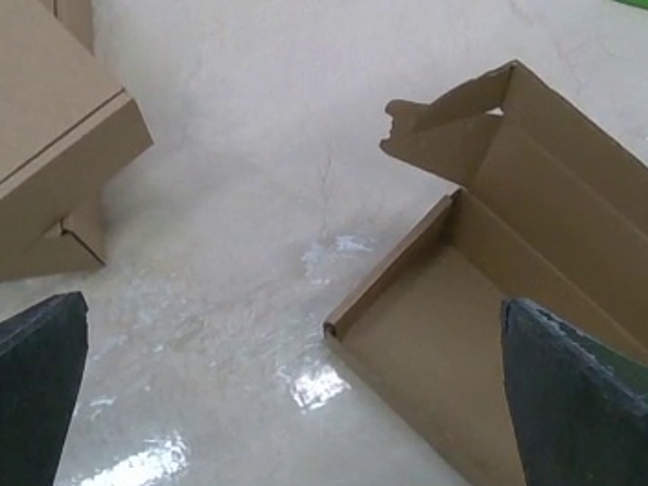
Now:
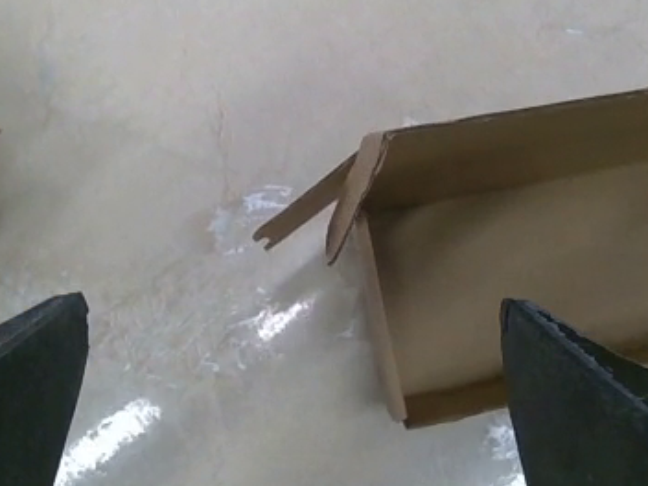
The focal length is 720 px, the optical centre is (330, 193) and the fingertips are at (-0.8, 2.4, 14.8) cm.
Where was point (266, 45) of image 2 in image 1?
[376, 110]
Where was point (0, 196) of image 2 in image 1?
[131, 199]
